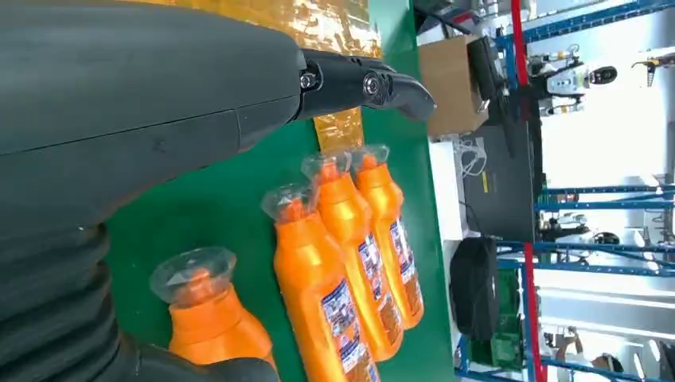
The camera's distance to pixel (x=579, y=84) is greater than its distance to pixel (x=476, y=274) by 2.47m.
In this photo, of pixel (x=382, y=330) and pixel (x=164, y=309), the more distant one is pixel (x=382, y=330).
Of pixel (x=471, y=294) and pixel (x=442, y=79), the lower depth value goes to pixel (x=442, y=79).
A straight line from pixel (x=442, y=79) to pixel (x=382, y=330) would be 0.59m long.
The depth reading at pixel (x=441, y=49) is 0.77m.
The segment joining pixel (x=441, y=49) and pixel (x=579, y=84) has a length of 3.54m.
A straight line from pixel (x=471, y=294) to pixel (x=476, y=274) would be 0.06m long.
